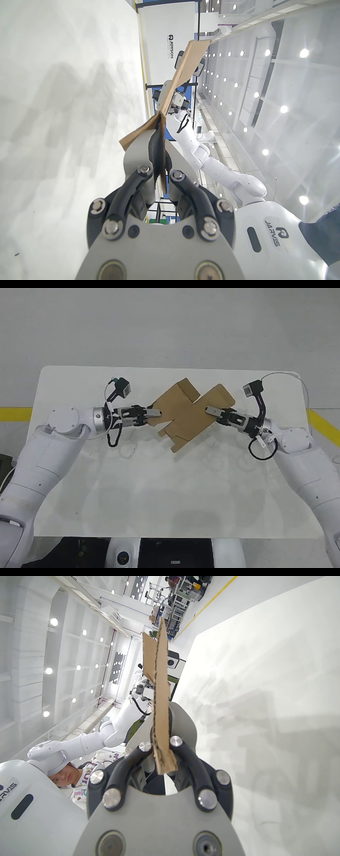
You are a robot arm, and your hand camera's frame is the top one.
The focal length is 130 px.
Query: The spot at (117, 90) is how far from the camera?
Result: The spot at (117, 90) sits about 334 millimetres away.
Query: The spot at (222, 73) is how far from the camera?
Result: The spot at (222, 73) sits about 5909 millimetres away.
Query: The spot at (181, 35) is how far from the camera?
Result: The spot at (181, 35) sits about 2362 millimetres away.
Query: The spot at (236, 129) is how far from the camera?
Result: The spot at (236, 129) sits about 5349 millimetres away.
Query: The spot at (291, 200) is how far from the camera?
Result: The spot at (291, 200) sits about 3180 millimetres away.
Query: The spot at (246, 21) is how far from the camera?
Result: The spot at (246, 21) sits about 3395 millimetres away.
